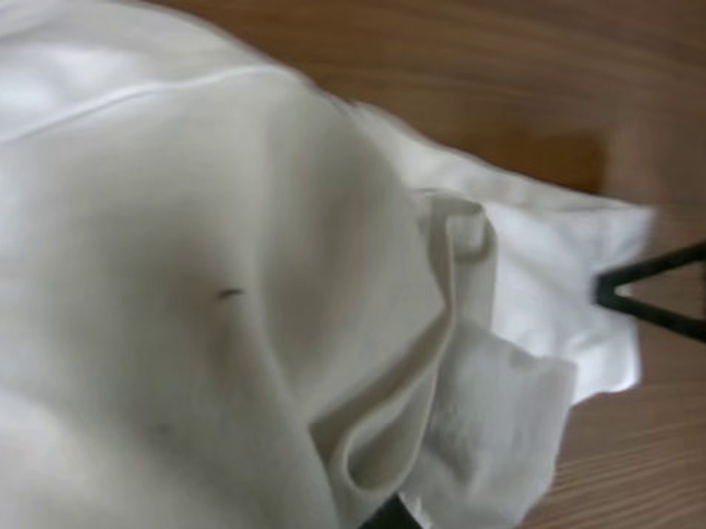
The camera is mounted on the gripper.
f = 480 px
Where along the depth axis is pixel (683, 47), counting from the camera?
14 inches
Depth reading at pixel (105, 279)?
6 inches
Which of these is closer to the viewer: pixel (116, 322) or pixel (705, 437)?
pixel (116, 322)
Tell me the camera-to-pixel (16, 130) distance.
5 inches
